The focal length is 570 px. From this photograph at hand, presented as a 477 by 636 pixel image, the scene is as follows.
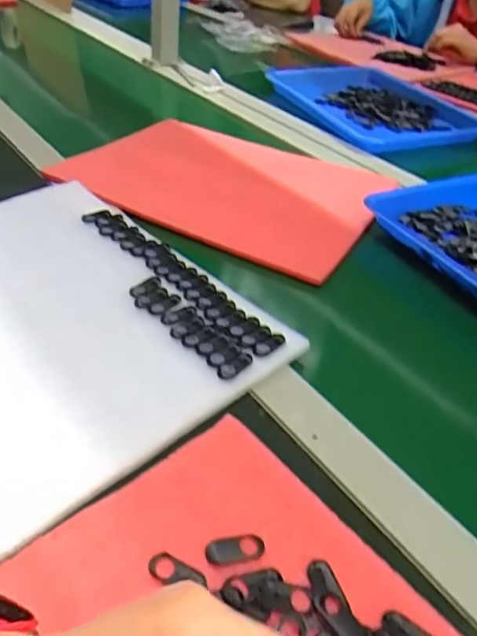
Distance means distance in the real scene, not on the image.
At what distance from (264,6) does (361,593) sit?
1.746 m

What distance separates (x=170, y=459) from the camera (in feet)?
1.185

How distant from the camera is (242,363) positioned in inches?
16.72

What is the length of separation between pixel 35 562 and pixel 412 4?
1.569 m

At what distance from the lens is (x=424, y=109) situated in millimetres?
991

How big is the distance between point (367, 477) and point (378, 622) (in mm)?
98

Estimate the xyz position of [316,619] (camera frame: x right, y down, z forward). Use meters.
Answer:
(0.039, 0.149, 0.293)

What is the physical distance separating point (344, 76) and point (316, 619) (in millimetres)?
1040

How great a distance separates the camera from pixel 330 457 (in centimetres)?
38.7

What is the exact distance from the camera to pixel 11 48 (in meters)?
1.541

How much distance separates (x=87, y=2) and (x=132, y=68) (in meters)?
0.642

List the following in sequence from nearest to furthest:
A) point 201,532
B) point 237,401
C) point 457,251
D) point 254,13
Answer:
point 201,532 → point 237,401 → point 457,251 → point 254,13

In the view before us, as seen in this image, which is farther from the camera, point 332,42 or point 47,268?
point 332,42

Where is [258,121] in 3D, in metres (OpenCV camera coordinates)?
(0.034, -0.331, 0.940)

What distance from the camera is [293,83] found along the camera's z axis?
1.048m

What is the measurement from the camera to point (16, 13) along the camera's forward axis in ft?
4.804

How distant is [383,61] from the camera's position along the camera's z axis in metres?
1.188

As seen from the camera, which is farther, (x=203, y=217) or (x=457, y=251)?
(x=203, y=217)

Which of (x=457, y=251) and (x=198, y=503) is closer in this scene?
(x=198, y=503)

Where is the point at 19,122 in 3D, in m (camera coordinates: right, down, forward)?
(-0.335, -0.298, 0.851)

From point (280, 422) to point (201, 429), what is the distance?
5.7 cm

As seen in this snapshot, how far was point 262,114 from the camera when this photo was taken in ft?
3.087

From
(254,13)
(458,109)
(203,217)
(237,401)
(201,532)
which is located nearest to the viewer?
(201,532)
